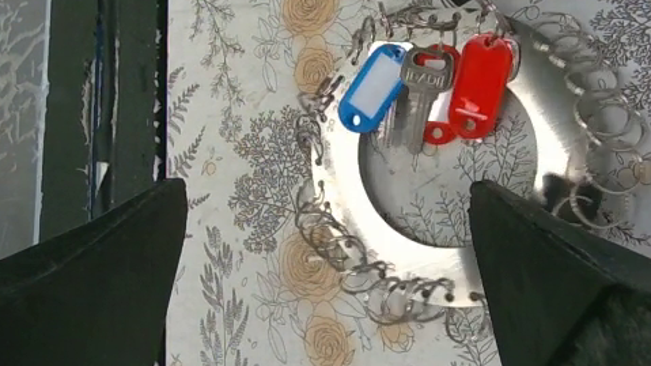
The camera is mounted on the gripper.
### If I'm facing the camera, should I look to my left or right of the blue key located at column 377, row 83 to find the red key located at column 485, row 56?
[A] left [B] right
A

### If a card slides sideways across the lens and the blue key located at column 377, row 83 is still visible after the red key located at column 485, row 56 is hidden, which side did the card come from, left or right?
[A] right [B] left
A

